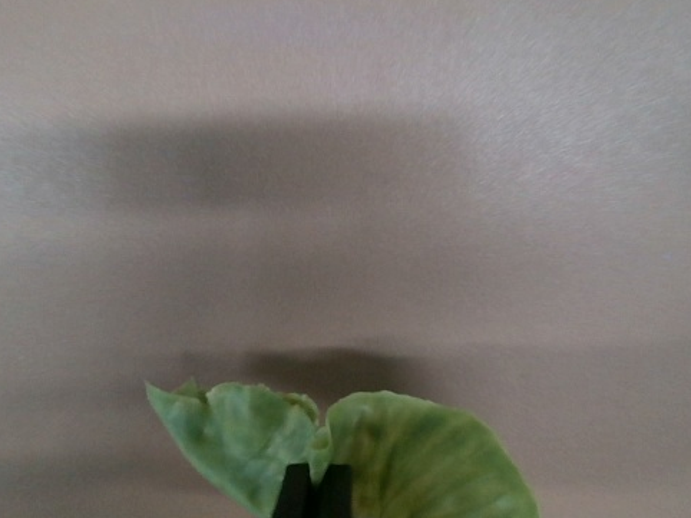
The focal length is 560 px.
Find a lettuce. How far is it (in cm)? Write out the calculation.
Position in the image: (435, 474)
Opposite edges: (155, 411), (536, 507)
Size in the image = sqrt((536 - 155)^2 + (507 - 411)^2) = 393 px
Physical size ≈ 11.7 cm
Depth = focal length * physical size / size in the image = 560 * 11.7 / 393 = 16.7 cm
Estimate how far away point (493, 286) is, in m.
0.209
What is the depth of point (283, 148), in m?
0.201
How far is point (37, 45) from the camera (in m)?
0.198
